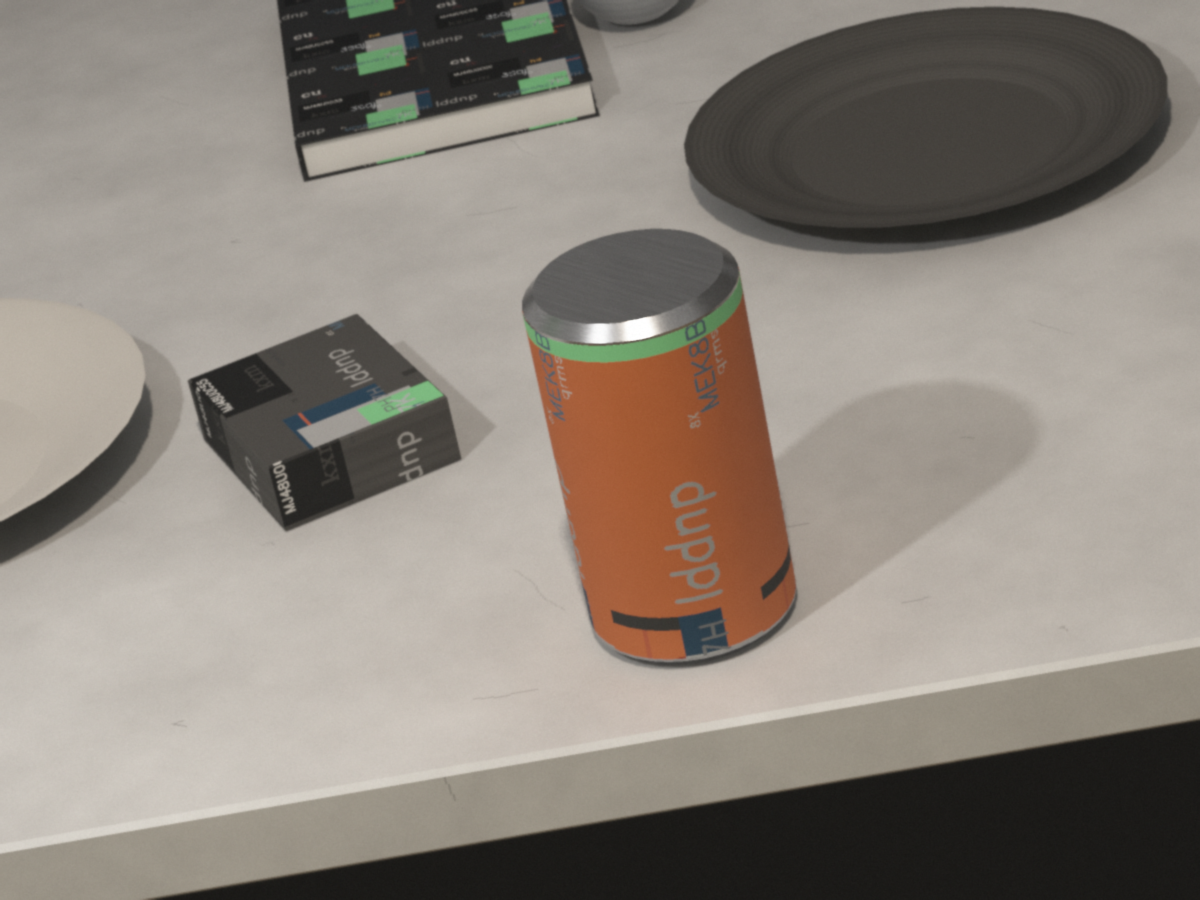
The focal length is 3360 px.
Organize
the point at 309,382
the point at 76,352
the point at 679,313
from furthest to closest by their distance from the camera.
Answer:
1. the point at 76,352
2. the point at 309,382
3. the point at 679,313

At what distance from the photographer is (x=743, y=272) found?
1254mm

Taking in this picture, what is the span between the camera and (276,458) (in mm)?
1143

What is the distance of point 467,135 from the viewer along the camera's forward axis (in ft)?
4.571

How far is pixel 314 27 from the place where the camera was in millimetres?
1486

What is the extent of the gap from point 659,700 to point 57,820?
18.8cm

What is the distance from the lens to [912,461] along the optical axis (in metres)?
1.118

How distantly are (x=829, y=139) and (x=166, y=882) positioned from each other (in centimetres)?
45.0

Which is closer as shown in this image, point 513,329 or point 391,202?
point 513,329

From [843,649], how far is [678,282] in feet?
0.420

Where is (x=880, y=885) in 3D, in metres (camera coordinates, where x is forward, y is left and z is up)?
(2.022, -0.169, -0.262)

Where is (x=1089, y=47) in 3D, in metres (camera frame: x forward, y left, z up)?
(1.335, -0.194, 0.160)

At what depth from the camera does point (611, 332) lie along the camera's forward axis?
979 mm

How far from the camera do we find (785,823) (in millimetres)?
1996

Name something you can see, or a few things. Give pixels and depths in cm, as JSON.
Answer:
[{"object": "plate", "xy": [926, 117], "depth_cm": 132.9}]

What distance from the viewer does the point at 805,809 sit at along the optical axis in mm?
1992

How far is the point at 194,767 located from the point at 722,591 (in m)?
0.173

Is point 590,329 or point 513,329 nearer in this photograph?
point 590,329
